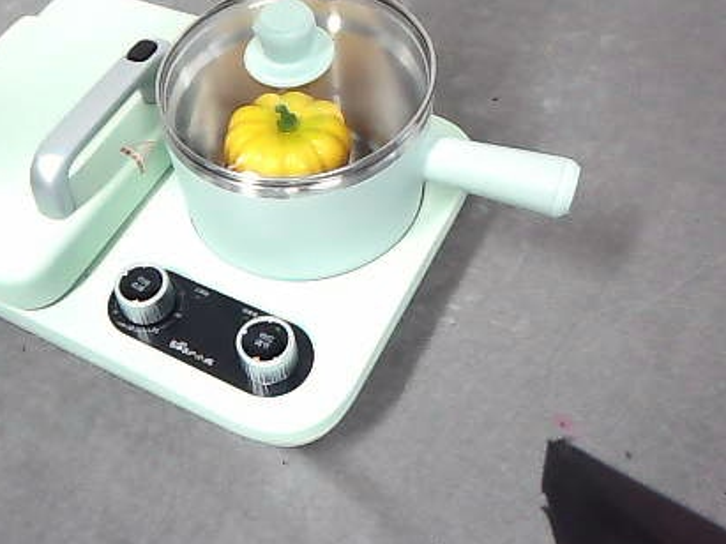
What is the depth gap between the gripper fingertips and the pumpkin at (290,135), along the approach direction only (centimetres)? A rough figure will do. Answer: I'd say 38 cm.
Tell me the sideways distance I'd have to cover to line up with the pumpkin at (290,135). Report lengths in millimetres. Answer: Estimate: 26 mm right.
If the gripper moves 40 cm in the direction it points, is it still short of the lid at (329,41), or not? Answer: No
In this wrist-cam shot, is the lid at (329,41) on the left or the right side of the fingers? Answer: For the lid at (329,41), it's right.
